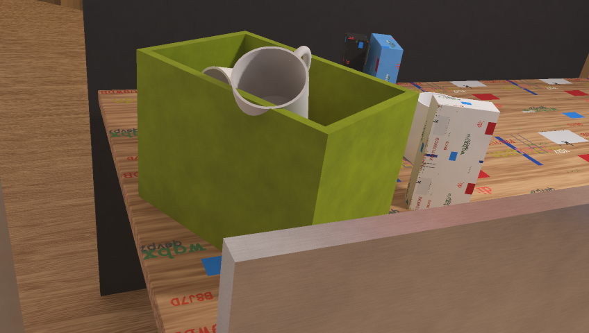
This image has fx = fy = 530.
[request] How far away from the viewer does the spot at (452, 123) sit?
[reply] 76.2 cm
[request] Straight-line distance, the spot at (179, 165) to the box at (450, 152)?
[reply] 39.5 cm
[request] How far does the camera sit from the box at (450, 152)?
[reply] 78.4 cm
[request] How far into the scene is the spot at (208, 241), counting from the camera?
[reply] 69.5 cm
